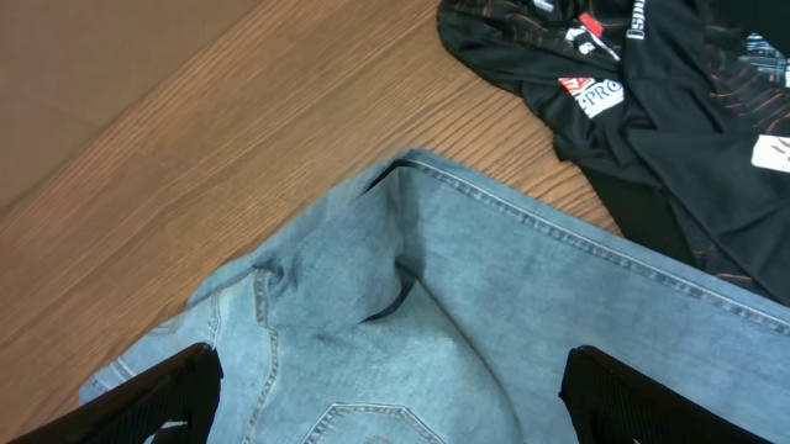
What forward advance puts the fingertips level with the back pocket? 18.6 cm
Are my fingertips within 40 cm of the denim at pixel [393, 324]? Yes
Quick one: lateral offset from the jaws to the back pocket? Left 3.5 cm
How far past the fingertips, in the pointing direction, is the dark garment at pixel [657, 104]? 27.3 cm
Say whether the arm needs to shift left or right to align with the dark garment at pixel [657, 104]. Right
